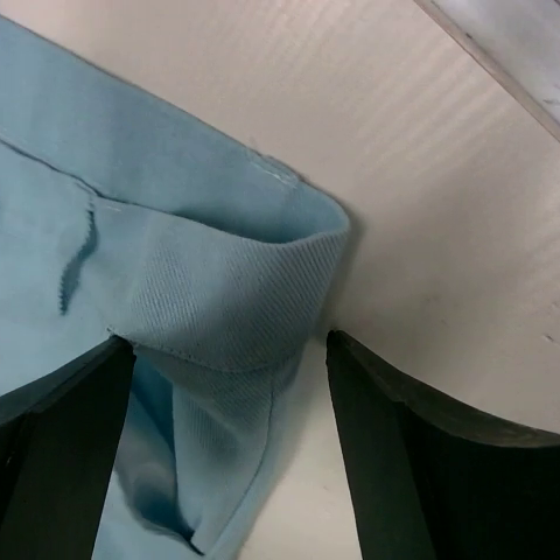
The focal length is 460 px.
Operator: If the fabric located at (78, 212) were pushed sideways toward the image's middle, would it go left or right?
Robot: right
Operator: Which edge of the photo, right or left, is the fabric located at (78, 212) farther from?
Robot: right
